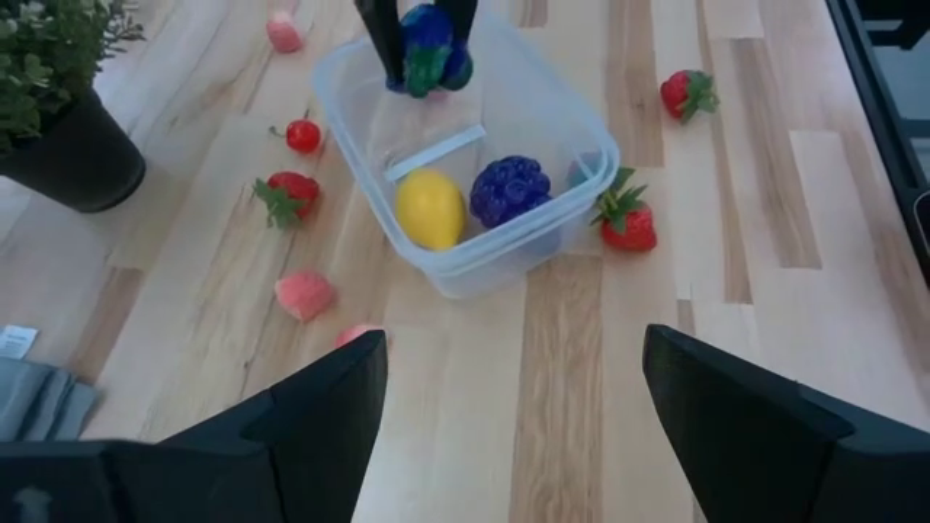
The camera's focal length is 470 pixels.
Question: If a divider is placed between the strawberry at column 686, row 92 and the lemon, on which side of it in the image does the lemon end up, left or right?
(A) left (B) right
Answer: A

Question: If a detector's box slid from the strawberry at column 686, row 92 onto the lemon by mistake, did it slide left or right?
(A) left (B) right
Answer: A

Question: Measured horizontally, which side edge of the photo is a shorter distance from the pink fruit at column 305, row 292: right or left?
(A) right (B) left
Answer: B

Question: If the photo is cropped starting at the lower edge, would the strawberry at column 686, row 92 be removed before the lemon?
(A) yes (B) no
Answer: B

Question: Is the pink fruit at column 305, row 292 closer to the right or left edge of the photo?
(A) left (B) right
Answer: A

